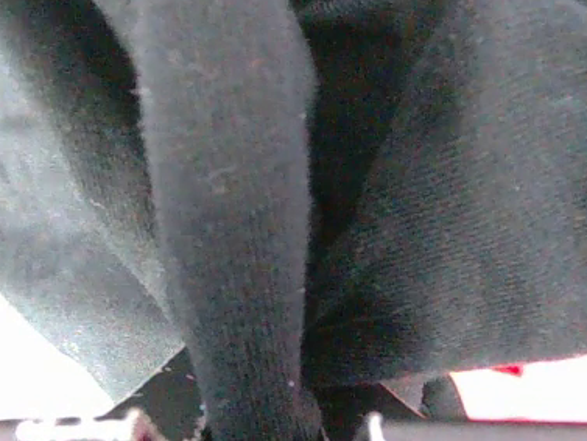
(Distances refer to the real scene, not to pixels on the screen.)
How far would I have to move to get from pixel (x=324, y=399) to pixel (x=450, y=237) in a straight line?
43 mm

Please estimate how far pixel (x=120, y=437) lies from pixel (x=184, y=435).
35 mm

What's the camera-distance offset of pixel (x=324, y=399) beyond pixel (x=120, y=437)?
47 mm

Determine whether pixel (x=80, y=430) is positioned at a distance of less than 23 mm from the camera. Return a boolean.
false

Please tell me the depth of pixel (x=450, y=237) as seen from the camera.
112 mm

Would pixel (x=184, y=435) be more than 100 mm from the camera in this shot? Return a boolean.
false

